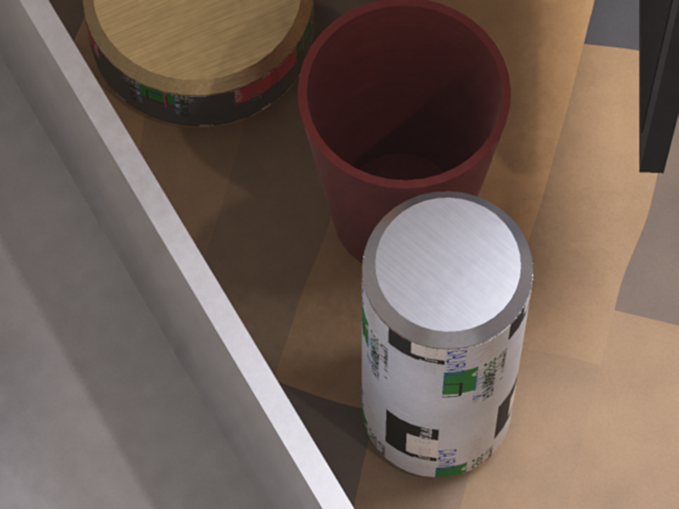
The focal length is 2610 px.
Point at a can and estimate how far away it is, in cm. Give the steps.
Position in the image: (442, 331)
Edge pixels: (361, 334), (524, 334)
Apparent size = 524 − 361 = 163 px
Actual size ≈ 5.2 cm
Distance from the camera = focal length × actual size / apparent size = 2610 × 5.2 / 163 = 83.3 cm
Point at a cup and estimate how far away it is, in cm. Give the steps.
Position in the image: (400, 109)
Edge pixels: (312, 148), (510, 89)
Apparent size = √((510 − 312)² + (148 − 89)²) = 207 px
Actual size ≈ 6.9 cm
Distance from the camera = focal length × actual size / apparent size = 2610 × 6.9 / 207 = 87.0 cm
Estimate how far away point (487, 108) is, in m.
0.897
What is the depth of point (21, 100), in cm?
97.8
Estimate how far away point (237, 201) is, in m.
0.964
